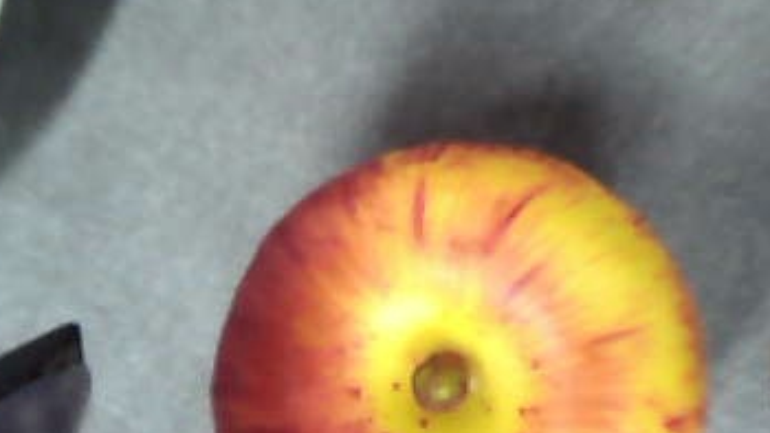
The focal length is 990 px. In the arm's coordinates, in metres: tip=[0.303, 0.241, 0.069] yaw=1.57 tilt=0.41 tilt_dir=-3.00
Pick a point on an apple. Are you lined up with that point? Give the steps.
Apple: pixel (460, 379)
Going straight down, the gripper lands at: (441, 352)
Error right in the picture ≈ 0.002 m
Error up in the picture ≈ -0.003 m
Picture right, in the arm's axes = (cos(yaw), sin(yaw)) = (cos(1.57), sin(1.57)) = (0.001, 1.000)
Picture up, in the arm's axes = (-sin(yaw), cos(yaw)) = (-1.000, 0.001)
Move = error right × picture right + error up × picture up = 0.002 × (0.001, 1.000) + (-0.003) × (-1.000, 0.001) = (0.003, 0.002) m
New position = tip + move = (0.303, 0.241) + (0.003, 0.002) = (0.306, 0.243) m
Distance to move = √(0.003² + 0.002²) = 0.004 m
Lined up (within 0.02 m)? 0.004 < 0.02, so yes
